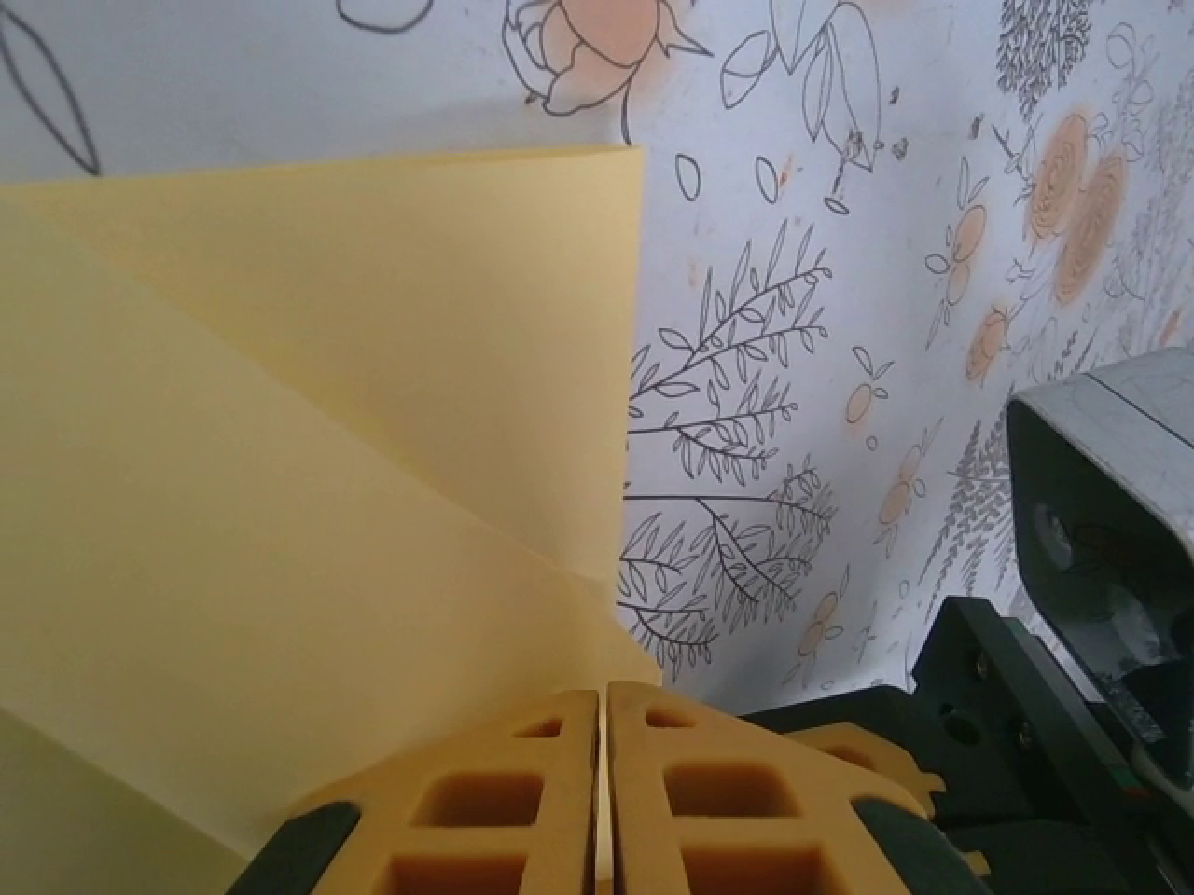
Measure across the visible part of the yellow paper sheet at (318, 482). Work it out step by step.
Physical size: about 5.5 cm
Opposite edges: (307, 166), (330, 781)
Apparent size = sqrt((330 - 307)^2 + (781 - 166)^2) = 615 px
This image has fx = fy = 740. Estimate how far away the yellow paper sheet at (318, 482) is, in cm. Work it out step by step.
Depth = focal length * physical size / apparent size = 740 * 5.5 / 615 = 6.6 cm
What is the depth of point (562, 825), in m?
0.060
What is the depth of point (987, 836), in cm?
10.6
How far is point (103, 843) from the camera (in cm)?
6.1
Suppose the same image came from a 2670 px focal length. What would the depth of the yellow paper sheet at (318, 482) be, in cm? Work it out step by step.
Depth = focal length * physical size / apparent size = 2670 * 5.5 / 615 = 23.9 cm
